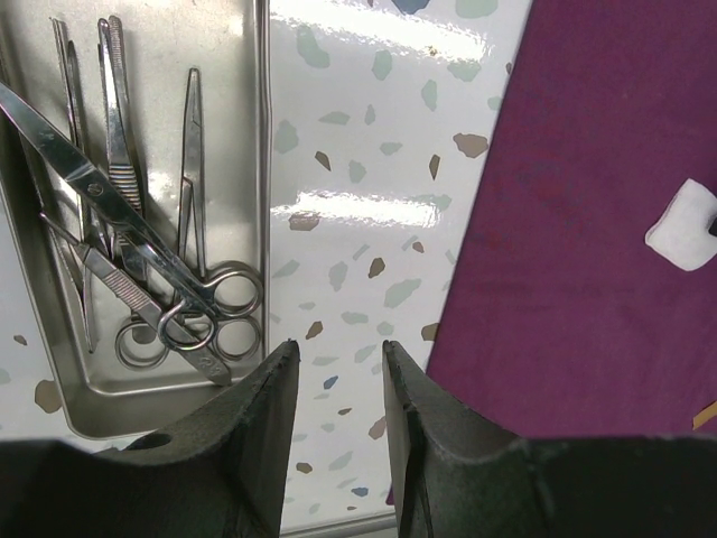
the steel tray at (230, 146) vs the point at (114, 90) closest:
the point at (114, 90)
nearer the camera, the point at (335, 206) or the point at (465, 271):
the point at (335, 206)
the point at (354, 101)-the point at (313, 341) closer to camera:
the point at (354, 101)
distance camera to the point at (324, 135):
19.5 centimetres
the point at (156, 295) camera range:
20.4 centimetres
